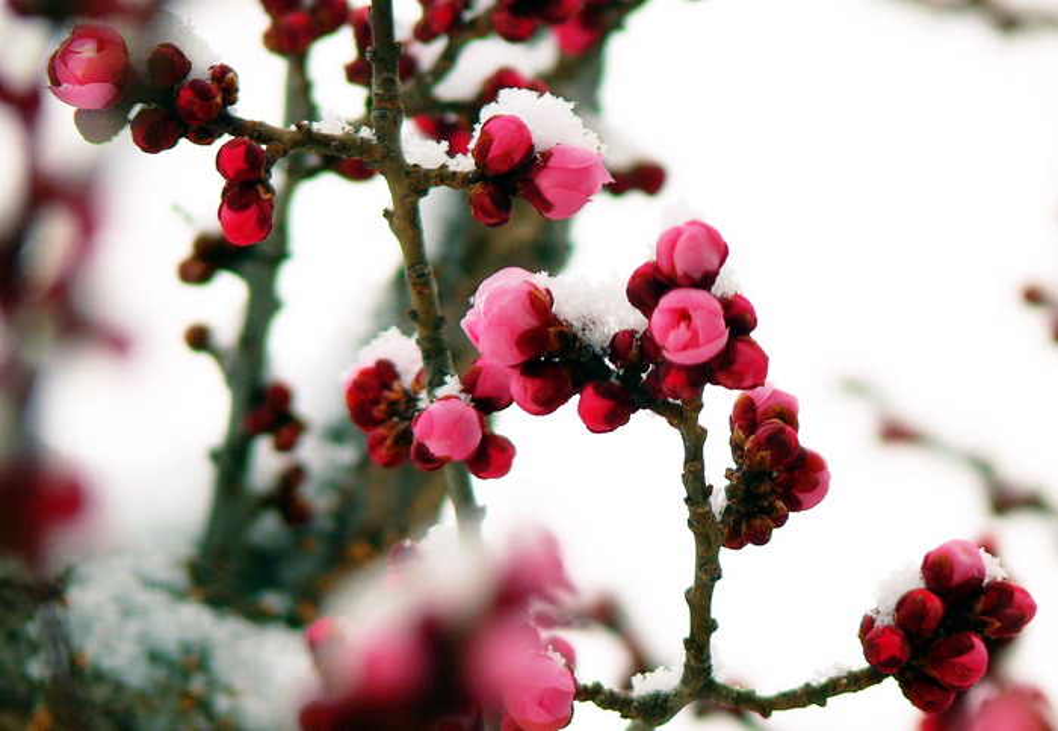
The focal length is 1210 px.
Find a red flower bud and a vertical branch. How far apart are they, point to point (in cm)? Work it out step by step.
Red flower bud: pixel (957, 660), depth ≈ 17.6 cm
Vertical branch: pixel (702, 549), depth ≈ 17.4 cm
Difference in the image plane ≈ 4.1 cm
Depth difference = 17.6 − 17.4 = 0.2 cm
Total distance = √(difference in the image plane² + depth difference²) = √(4.1² + 0.2²) = 4.1 cm
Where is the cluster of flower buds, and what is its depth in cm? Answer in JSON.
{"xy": [127, 86], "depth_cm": 17.0}
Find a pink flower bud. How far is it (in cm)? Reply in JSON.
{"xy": [510, 317], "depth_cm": 16.5}
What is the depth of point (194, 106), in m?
0.169
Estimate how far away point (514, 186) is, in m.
0.179
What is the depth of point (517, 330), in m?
0.165
